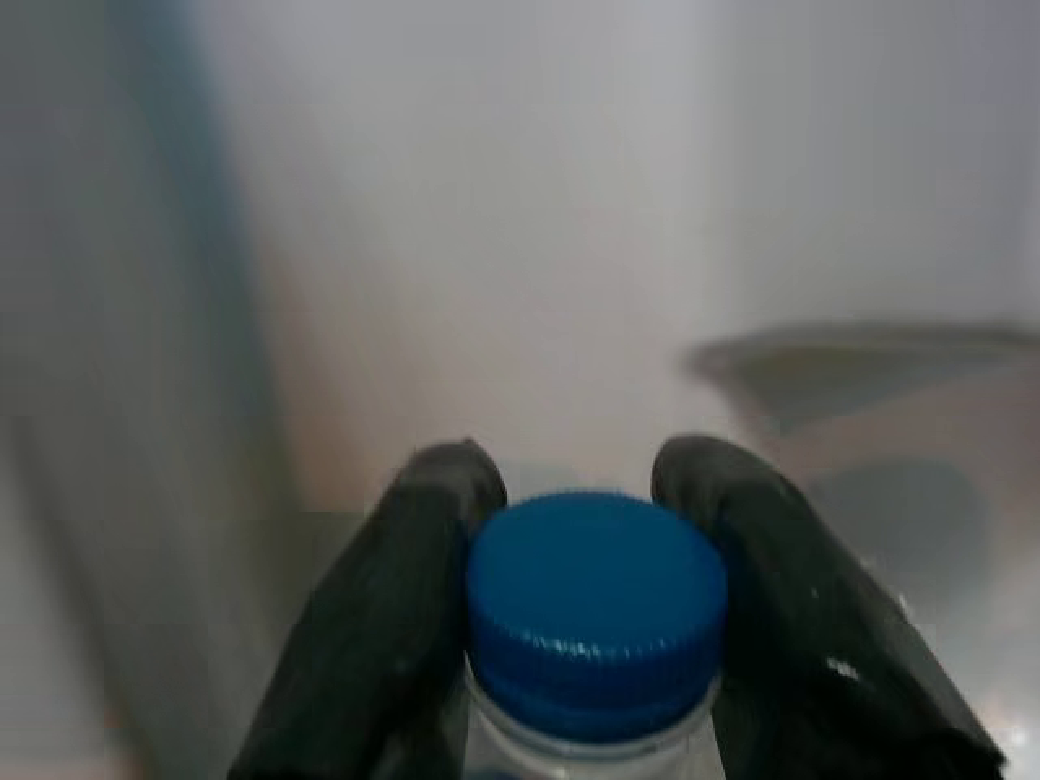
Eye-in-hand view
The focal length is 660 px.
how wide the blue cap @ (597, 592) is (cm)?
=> 2.5 centimeters
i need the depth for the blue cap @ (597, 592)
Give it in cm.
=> 6.6 centimeters
